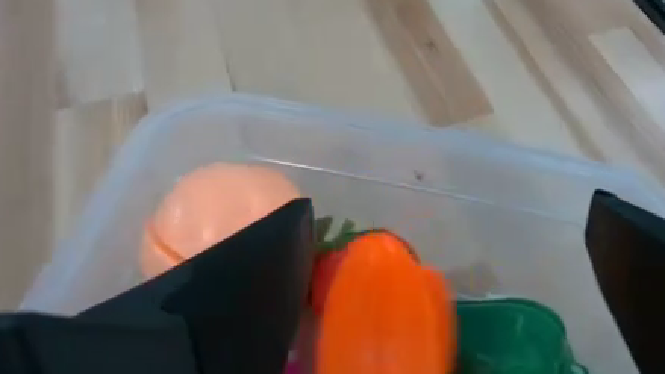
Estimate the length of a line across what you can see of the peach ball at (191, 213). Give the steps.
True size ≈ 4.4 cm
Opposite edges: (143, 240), (274, 168)
Size in pixels = √((274 − 143)² + (240 − 168)²) = 149 px
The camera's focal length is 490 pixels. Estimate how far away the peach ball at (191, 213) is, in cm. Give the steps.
Depth = focal length × true size ÷ size in pixels = 490 × 4.4 ÷ 149 = 14.5 cm
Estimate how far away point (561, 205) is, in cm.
24.4
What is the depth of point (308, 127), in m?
0.259
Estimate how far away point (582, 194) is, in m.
0.249
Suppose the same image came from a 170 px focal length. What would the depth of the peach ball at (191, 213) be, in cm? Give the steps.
Depth = focal length × true size ÷ size in pixels = 170 × 4.4 ÷ 149 = 5.0 cm
